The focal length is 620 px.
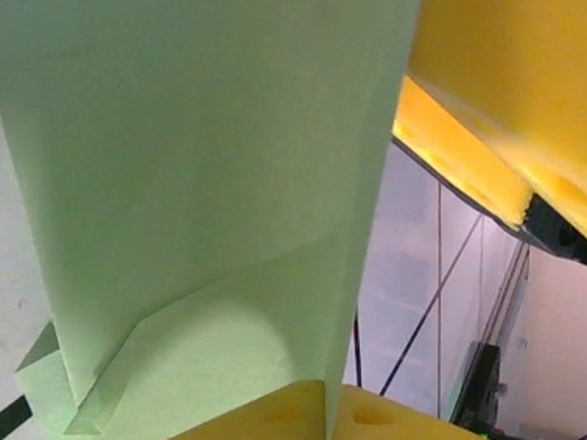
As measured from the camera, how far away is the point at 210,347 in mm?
110

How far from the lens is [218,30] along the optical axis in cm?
8.3

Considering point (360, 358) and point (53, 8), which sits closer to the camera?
point (53, 8)

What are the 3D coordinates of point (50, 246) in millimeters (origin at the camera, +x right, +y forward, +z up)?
(-33, 86, -4)

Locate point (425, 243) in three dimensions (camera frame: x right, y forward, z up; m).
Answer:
(0.057, 0.264, -0.010)

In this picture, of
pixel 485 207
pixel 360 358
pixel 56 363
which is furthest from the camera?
pixel 360 358

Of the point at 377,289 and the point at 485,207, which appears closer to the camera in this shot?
the point at 485,207

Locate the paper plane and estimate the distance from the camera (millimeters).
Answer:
[203,80], 87 millimeters

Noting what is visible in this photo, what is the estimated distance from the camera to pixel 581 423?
2.257 ft

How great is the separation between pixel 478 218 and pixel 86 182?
12.38 inches

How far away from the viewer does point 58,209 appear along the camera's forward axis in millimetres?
85

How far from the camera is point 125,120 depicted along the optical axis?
85 mm

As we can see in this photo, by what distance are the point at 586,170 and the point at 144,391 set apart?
0.08m

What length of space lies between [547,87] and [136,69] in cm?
5.2

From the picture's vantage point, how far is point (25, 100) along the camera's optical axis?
7.7 centimetres

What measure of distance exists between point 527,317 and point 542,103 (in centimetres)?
65.1

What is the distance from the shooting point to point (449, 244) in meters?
0.30

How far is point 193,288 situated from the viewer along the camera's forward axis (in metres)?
0.10
